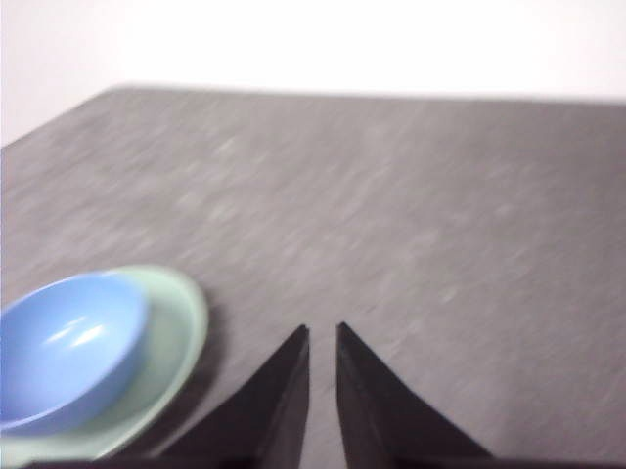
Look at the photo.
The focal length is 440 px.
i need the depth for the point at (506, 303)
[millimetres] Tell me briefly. Somewhere near 372mm.
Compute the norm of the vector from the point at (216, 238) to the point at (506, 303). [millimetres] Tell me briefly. Just about 305mm.
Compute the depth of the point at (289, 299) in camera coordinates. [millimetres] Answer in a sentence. The depth is 407mm.
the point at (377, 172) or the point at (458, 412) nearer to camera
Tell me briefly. Should be the point at (458, 412).
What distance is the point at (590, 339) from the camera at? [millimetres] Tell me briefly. Maybe 334mm.
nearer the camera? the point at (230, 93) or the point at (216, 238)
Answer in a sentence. The closer one is the point at (216, 238).
